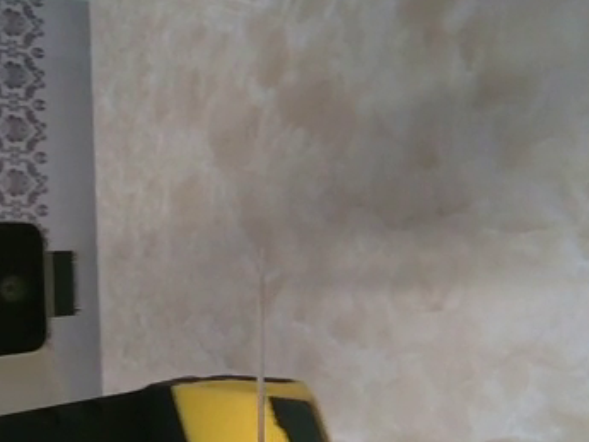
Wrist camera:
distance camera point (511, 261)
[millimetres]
284

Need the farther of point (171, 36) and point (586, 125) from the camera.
point (171, 36)

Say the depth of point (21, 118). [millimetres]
749

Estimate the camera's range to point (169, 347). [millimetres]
559

